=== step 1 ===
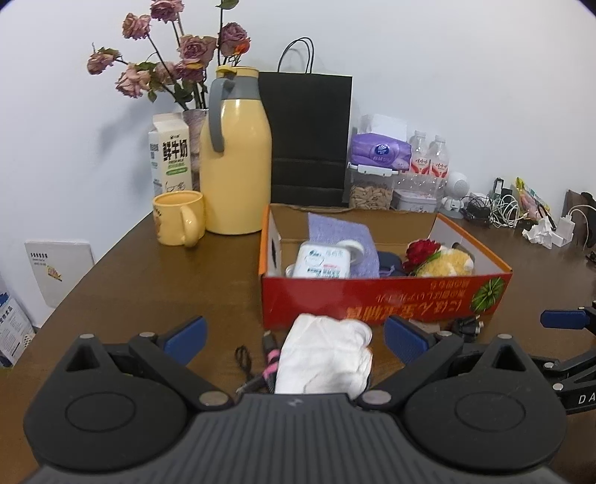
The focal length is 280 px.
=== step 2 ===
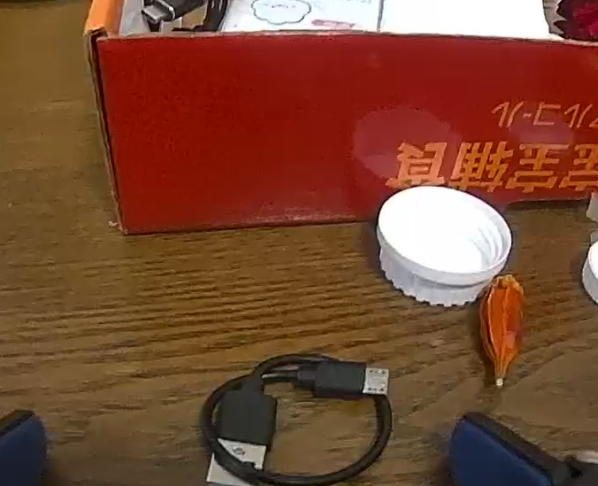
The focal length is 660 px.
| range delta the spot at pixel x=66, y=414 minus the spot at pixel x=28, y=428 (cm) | 3.6 |
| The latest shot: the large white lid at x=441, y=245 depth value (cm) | 19.6 |
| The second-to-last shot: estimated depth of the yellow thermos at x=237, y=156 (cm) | 45.4 |
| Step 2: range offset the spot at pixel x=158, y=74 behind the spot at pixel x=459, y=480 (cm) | 3.7 |
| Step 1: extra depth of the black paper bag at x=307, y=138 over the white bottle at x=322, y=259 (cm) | 26.0 |
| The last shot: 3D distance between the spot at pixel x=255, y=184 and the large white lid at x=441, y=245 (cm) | 6.0 |
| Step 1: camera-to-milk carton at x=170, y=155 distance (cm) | 51.4 |
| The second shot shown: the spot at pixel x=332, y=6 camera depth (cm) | 22.9 |
